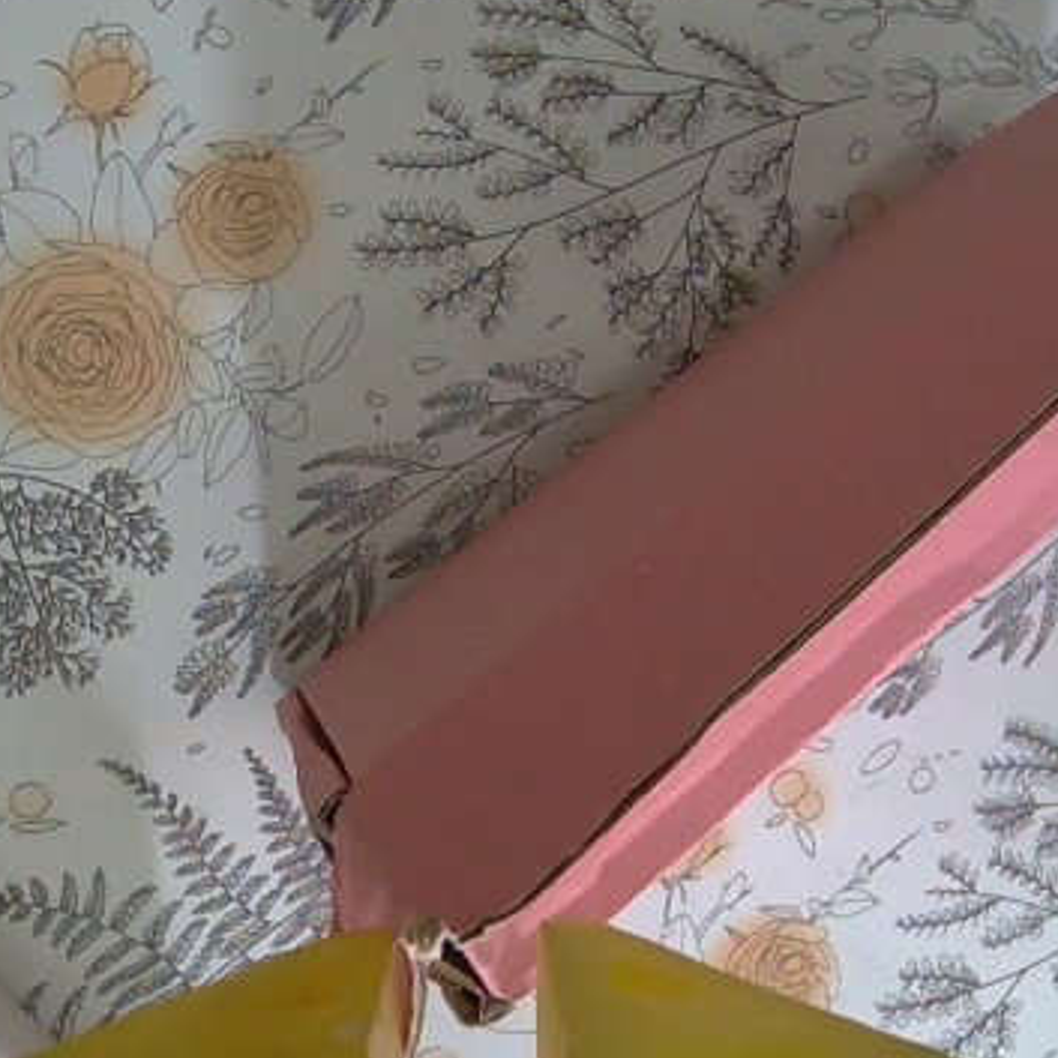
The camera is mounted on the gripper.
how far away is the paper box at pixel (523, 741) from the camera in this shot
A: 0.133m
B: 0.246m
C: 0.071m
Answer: A
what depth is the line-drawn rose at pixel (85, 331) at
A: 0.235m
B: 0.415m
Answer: A
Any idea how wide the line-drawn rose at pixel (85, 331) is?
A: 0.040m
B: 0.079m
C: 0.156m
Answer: A
